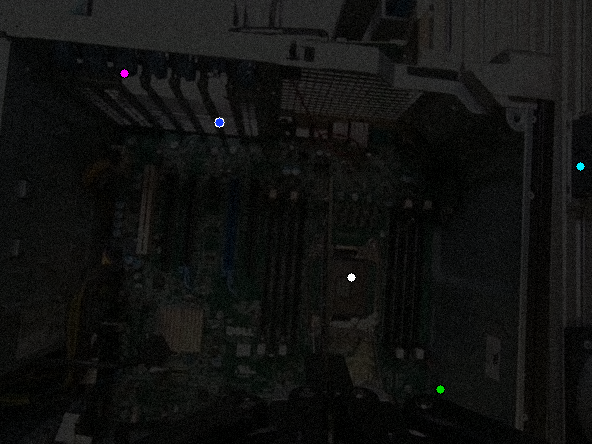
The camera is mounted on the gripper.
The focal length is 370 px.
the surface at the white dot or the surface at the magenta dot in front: The surface at the magenta dot
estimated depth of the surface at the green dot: 34 centimetres
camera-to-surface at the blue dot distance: 33 centimetres
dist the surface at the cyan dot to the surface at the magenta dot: 46 centimetres
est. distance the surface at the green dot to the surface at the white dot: 13 centimetres
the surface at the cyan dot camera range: 40 centimetres
